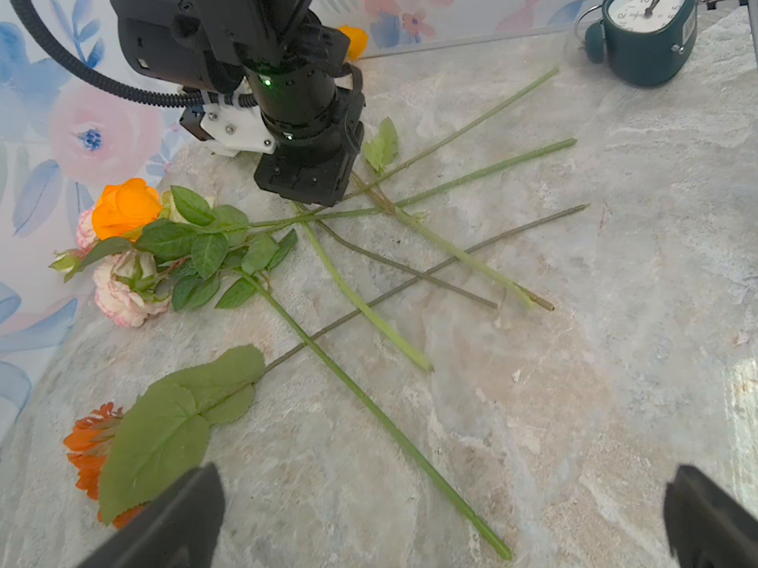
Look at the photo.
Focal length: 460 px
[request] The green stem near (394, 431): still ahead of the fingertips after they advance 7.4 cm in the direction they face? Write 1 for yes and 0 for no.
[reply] 1
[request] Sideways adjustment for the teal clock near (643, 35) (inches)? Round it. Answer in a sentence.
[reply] The lateral move that lines the hand up with the teal clock near (643, 35) is 7 in right.
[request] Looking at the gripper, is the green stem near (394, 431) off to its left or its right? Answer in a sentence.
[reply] Relative to my fingers, the green stem near (394, 431) is on my left.
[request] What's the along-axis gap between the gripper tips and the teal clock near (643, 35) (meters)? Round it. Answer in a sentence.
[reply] The remaining forward travel before the fingers are even with the teal clock near (643, 35) is 0.37 m.
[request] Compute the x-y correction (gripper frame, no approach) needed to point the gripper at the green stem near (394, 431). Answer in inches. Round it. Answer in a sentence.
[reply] The in-plane displacement from the gripper axis to the green stem near (394, 431) amounts to 1 in left and 8 in down.
